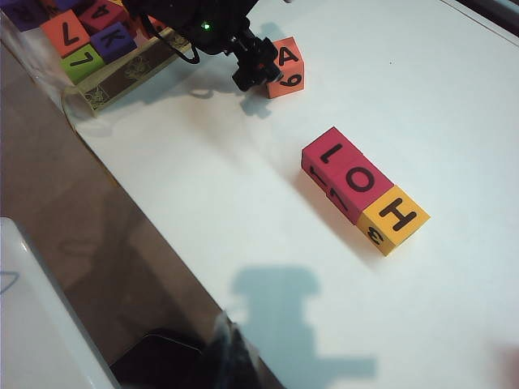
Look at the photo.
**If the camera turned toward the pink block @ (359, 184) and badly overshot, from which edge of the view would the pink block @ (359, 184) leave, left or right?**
left

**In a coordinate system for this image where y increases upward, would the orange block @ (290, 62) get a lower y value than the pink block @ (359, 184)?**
no

